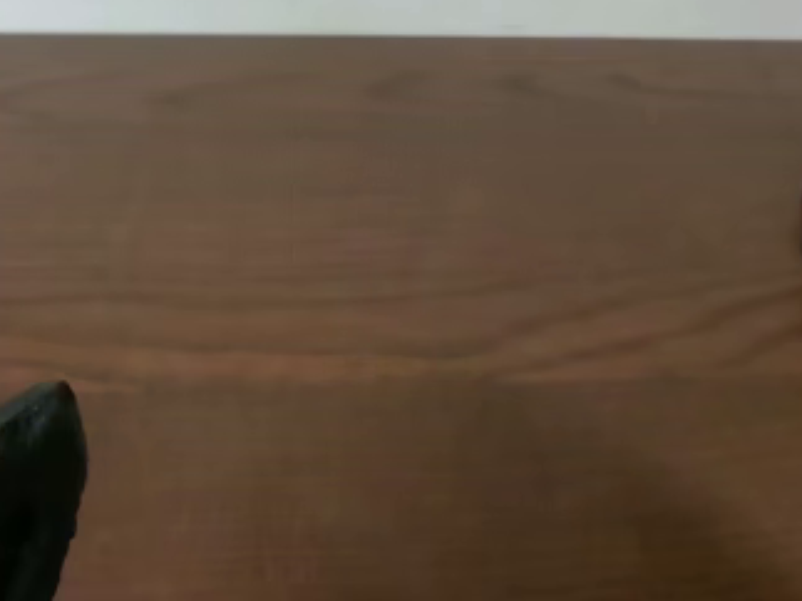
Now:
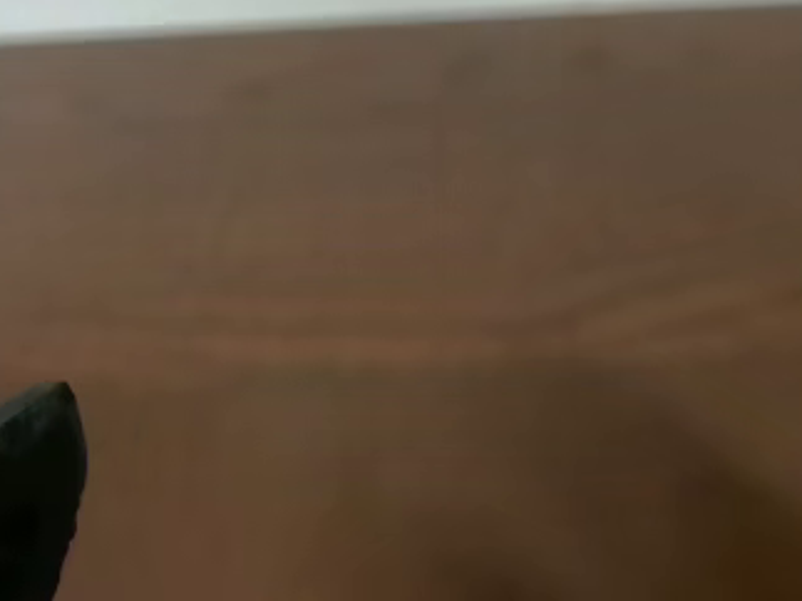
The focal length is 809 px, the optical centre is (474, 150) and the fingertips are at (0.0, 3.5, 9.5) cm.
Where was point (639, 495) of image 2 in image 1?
[554, 520]
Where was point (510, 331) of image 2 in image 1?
[428, 351]
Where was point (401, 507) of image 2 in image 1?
[314, 530]
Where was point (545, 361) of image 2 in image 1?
[462, 382]
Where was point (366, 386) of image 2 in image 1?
[281, 403]
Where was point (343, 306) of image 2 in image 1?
[260, 321]
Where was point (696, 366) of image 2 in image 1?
[611, 391]
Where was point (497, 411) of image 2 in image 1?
[414, 431]
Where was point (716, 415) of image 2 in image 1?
[629, 441]
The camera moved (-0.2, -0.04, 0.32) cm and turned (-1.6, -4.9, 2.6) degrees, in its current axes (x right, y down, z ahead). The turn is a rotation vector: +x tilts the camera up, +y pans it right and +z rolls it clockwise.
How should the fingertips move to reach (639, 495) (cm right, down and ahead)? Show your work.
Match in image 1: (554, 520)
Lens distortion: small
Without the rotation = (554, 520) rotated by (1.6, 4.9, -2.6) degrees = (639, 492)
Disparity in y = 492 - 495 = -3 px, too small to triangulate
Depth by eye ≈ 27.1 cm
Right of the camera = (x - centre x) * depth / focal length = (639 - 474) * 27.1 / 809 = 5.5 cm
Down from the camera = (y - centre y) * depth / focal length = (495 - 150) * 27.1 / 809 = 11.6 cm
From the fingertips = (right, down, depth) - fingertips = (5.5, 11.6, 27.1) - (0.0, 3.5, 9.5) = (5.5, 8.1, 17.6) cm
Between the fingers? no
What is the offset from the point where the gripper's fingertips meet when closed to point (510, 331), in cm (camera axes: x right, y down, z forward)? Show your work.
Match in image 1: (428, 351)
Lens distortion: small
Without the rotation = (428, 351) rotated by (1.6, 4.9, -2.6) degrees = (506, 327)
Disparity in x = 506 - 510 = -4 px, too small to triangulate
Depth by eye ≈ 33.9 cm
Right of the camera = (x - centre x) * depth / focal length = (510 - 474) * 33.9 / 809 = 1.5 cm
Down from the camera = (y - centre y) * depth / focal length = (331 - 150) * 33.9 / 809 = 7.6 cm
From the fingertips = (right, down, depth) - fingertips = (1.5, 7.6, 33.9) - (0.0, 3.5, 9.5) = (1.5, 4.1, 24.4) cm
Between the fingers? no
